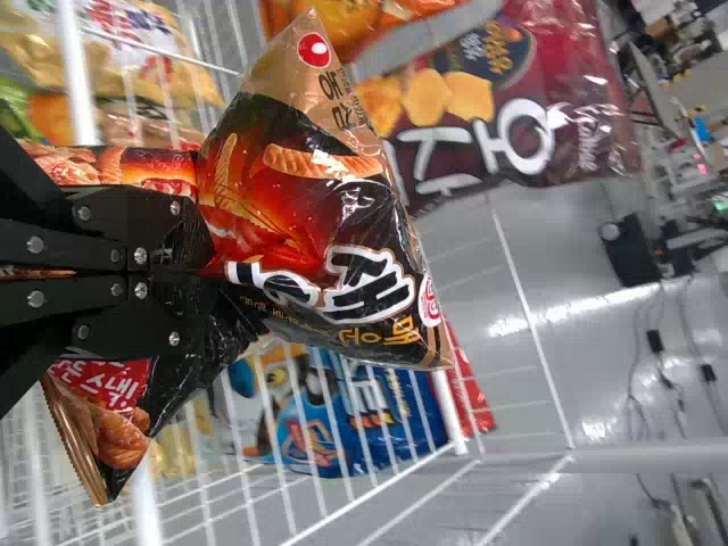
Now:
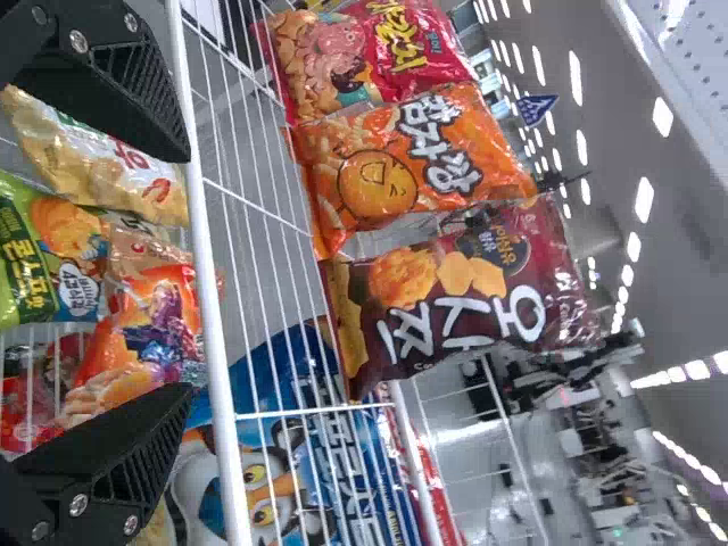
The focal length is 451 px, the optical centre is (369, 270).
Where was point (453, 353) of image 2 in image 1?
[435, 200]
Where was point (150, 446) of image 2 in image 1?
on the gripper
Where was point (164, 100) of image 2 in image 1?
moved
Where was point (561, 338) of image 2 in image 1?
[581, 166]
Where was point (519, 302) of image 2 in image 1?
[513, 122]
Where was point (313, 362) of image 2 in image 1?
hidden
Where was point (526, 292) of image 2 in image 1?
[522, 108]
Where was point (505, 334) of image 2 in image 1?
[493, 168]
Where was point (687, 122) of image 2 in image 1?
out of view
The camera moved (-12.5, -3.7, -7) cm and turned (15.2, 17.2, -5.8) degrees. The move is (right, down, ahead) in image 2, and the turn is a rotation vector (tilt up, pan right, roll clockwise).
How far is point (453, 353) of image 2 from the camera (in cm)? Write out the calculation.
In image 1: (435, 200)
Lens distortion: small
Without the rotation = (435, 200) rotated by (-15.2, -17.2, 5.8) degrees = (299, 321)
Disparity in x = 299 − 453 = -154 px
Pixels from centre = 299 − 369 = -70 px
Depth = (focal length × move right − pixels from centre × move ahead) / disparity = (451 × (-12.5) − (-70) × (-7)) / (-154) = (-5637.5 − 490) / (-154) = -6127.5 / (-154) = 39.8 cm
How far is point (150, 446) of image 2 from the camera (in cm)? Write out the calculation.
In image 1: it moves with the camera, so can't triangulate
Depth by eye ≈ 12.2 cm
